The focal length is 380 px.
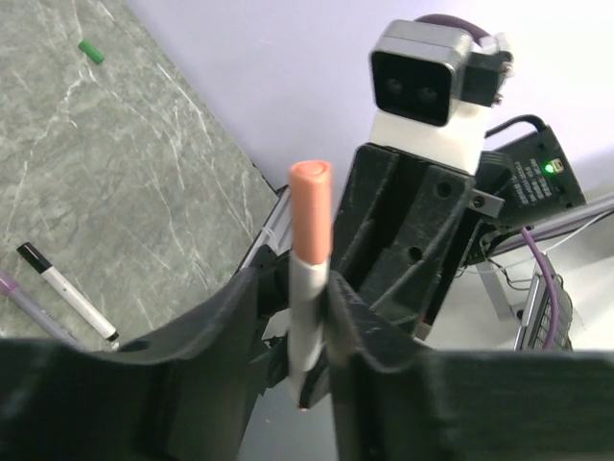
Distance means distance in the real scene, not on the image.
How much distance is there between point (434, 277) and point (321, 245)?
96 mm

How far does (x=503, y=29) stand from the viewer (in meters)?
0.565

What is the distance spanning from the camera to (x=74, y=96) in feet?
1.491

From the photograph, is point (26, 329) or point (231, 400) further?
point (26, 329)

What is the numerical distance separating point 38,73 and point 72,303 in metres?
0.274

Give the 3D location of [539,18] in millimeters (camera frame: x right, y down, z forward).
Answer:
(345, -315, 547)

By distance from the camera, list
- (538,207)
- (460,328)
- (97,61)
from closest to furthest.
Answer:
1. (538,207)
2. (97,61)
3. (460,328)

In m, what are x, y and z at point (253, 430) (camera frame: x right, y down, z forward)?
(-0.066, 0.251, 0.474)

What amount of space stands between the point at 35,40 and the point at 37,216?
232 millimetres

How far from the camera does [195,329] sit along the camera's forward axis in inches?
3.34

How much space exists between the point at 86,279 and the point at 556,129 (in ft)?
2.406

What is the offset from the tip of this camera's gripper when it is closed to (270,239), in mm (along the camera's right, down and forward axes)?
(-57, -6, 511)

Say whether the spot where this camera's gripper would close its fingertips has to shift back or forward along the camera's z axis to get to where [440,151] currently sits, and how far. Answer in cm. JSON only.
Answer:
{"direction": "forward", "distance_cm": 4.2}

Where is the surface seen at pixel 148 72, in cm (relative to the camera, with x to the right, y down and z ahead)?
(-24.6, -25.0, 58.1)

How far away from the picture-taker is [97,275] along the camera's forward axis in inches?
15.48

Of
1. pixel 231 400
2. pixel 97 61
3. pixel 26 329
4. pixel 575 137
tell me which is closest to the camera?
pixel 231 400

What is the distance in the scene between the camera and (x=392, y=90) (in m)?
0.188

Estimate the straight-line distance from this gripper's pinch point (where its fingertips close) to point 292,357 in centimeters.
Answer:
3.3

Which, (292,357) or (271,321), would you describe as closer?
(292,357)

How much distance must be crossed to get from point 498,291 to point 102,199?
0.739 meters

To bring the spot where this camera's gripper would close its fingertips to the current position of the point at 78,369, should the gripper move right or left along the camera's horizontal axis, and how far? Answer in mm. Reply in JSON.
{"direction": "left", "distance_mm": 19}

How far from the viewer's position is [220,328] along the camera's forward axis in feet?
0.289

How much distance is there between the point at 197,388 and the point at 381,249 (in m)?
0.143

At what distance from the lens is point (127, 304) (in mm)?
407

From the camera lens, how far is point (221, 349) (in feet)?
0.292

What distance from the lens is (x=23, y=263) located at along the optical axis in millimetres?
342

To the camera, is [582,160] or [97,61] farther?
[582,160]
